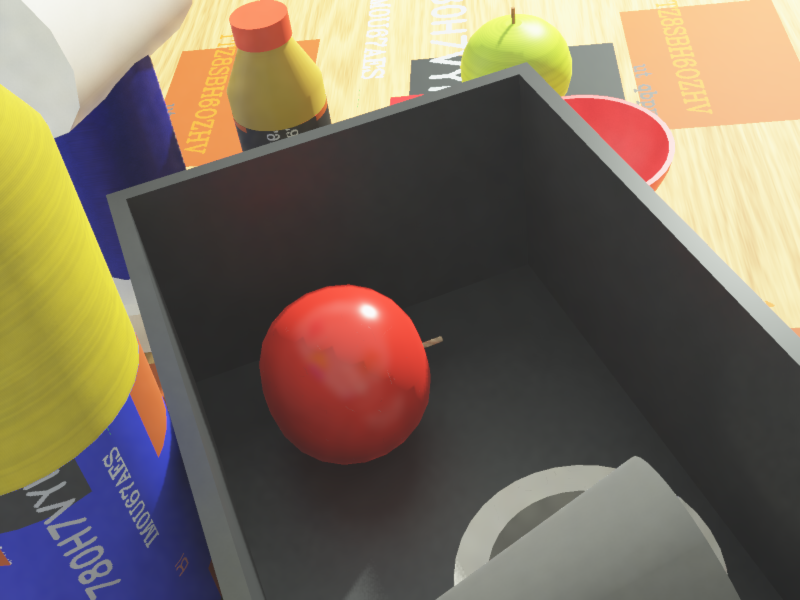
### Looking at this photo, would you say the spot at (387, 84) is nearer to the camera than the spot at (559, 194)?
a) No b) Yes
a) No

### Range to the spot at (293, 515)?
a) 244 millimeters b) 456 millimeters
b) 456 millimeters

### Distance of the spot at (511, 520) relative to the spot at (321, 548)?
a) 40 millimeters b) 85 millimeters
b) 85 millimeters

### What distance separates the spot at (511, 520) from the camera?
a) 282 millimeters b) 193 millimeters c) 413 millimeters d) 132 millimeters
c) 413 millimeters

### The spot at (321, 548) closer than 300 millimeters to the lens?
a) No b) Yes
a) No

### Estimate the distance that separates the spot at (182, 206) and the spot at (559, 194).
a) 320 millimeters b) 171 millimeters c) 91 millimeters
b) 171 millimeters

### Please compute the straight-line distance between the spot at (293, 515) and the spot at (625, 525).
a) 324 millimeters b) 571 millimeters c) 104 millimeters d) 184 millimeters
d) 184 millimeters

